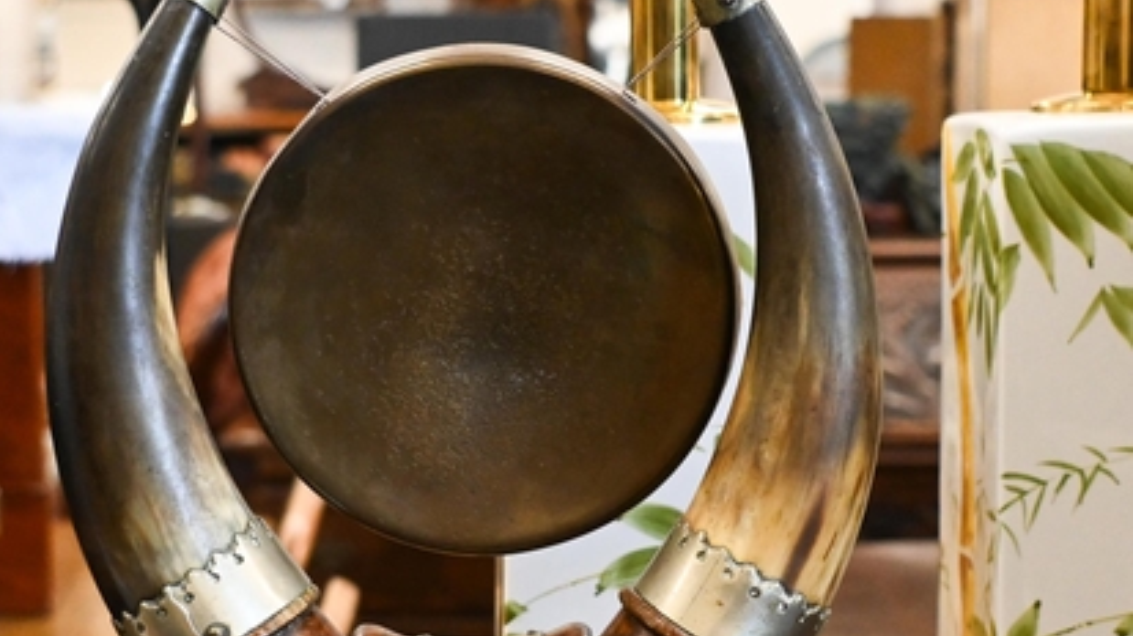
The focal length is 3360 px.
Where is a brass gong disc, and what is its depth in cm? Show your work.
Position in the image: (481, 297)
Edge pixels: (355, 83), (613, 516)
Size in pixels = √((613 − 355)² + (516 − 83)²) = 504 px
Real size ≈ 17.0 cm
Depth = focal length × real size / size in pixels = 3360 × 17.0 / 504 = 113.3 cm
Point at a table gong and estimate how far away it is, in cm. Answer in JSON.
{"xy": [475, 420], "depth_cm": 114.1}
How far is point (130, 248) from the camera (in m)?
1.133
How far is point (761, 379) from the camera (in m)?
1.129
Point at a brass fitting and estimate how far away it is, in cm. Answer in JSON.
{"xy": [665, 6], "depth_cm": 135.3}
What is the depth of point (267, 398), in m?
1.144
